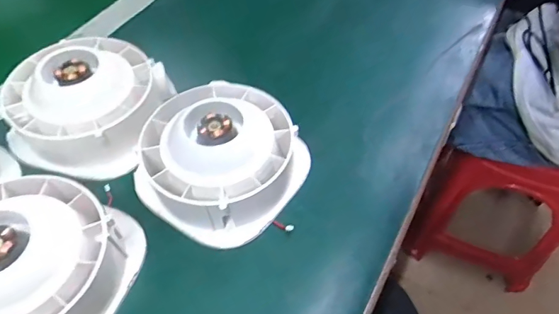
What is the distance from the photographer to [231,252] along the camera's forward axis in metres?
0.36

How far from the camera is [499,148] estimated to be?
0.73m

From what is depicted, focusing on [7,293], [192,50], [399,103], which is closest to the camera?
[7,293]

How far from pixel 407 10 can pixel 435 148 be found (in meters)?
0.23

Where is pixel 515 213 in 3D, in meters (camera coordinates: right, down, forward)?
(0.653, 0.155, 1.111)

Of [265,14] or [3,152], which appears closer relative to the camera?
[3,152]

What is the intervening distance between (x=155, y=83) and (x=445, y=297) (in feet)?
2.98

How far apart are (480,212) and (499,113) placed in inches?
23.33

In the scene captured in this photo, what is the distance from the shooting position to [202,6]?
551mm

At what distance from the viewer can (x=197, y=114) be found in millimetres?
366

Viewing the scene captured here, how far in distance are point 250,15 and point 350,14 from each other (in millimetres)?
128

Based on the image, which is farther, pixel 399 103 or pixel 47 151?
pixel 399 103

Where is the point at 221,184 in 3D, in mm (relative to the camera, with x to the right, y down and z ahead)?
(-45, 22, 345)

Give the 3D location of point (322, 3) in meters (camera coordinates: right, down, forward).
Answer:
(0.057, -0.203, 0.554)

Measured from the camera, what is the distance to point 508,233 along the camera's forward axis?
1.19 metres

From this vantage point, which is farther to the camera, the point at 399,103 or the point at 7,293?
the point at 399,103

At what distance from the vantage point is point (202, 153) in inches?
14.06

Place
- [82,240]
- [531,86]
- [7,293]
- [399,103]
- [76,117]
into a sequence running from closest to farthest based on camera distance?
[7,293], [82,240], [76,117], [399,103], [531,86]

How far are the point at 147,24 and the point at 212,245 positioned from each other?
0.30 metres

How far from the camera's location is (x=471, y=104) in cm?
73.3

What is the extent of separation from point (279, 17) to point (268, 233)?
0.30 meters

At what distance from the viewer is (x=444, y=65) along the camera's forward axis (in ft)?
1.60

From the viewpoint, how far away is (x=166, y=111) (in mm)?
389
